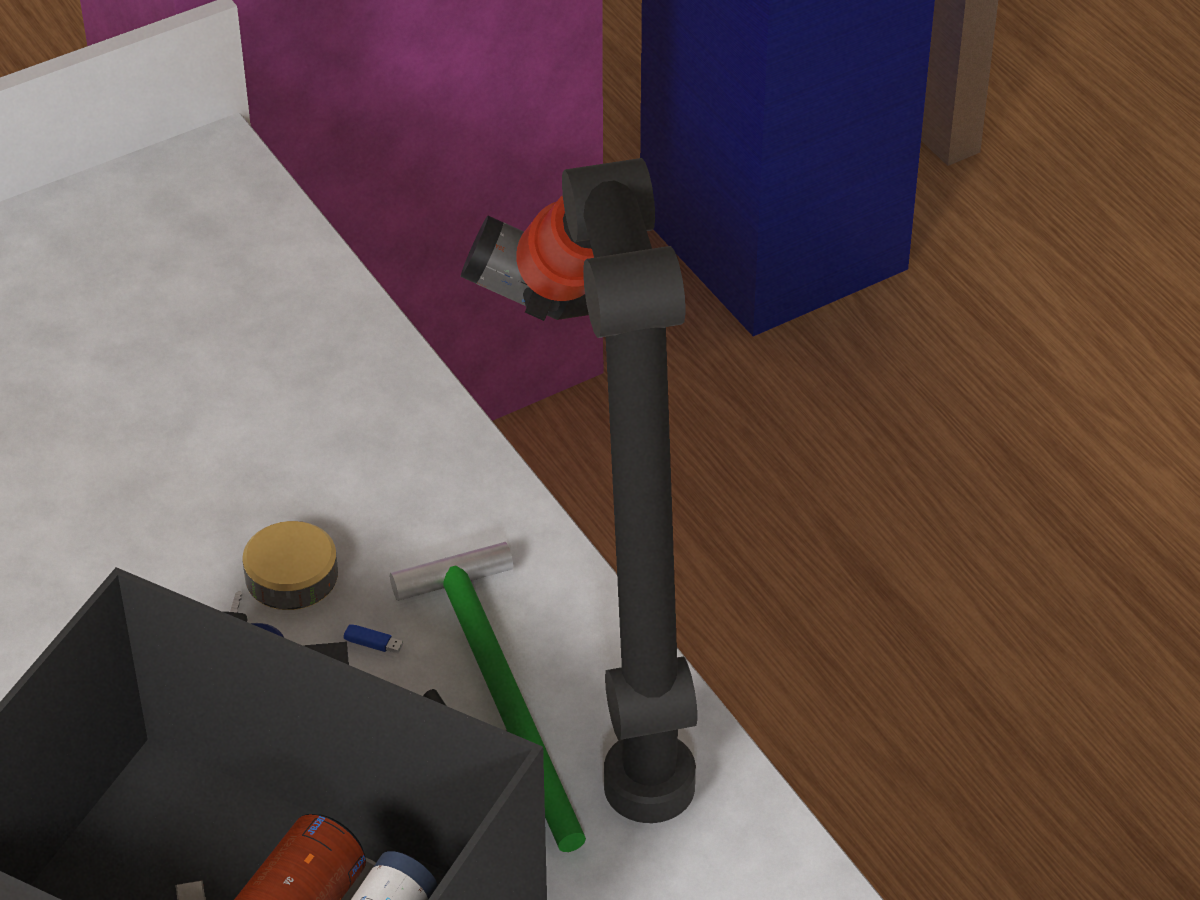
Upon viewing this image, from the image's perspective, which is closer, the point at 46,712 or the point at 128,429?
the point at 46,712

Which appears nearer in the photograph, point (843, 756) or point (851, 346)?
point (843, 756)

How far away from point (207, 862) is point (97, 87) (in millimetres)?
932

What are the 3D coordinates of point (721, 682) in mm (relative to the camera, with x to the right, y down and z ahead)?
(157, 300, 3819)

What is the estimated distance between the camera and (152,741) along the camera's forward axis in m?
2.578

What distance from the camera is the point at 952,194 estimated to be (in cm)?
447.8

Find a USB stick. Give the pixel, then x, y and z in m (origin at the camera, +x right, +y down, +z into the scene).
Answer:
[372,639], at (-0.204, 0.170, 2.650)

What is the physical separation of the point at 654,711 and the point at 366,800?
0.838 ft

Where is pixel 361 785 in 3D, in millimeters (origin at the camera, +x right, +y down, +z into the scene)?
(-198, 279, 2457)

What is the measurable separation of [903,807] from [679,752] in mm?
1206

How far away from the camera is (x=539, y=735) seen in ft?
8.404

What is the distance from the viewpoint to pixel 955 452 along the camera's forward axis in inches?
161.53

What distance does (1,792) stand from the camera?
7.781 feet

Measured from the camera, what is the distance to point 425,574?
268.3 cm

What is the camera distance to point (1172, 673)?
3.828 meters

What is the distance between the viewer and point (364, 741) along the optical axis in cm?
240.9

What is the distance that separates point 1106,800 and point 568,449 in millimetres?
908

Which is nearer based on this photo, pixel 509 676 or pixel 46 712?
pixel 46 712
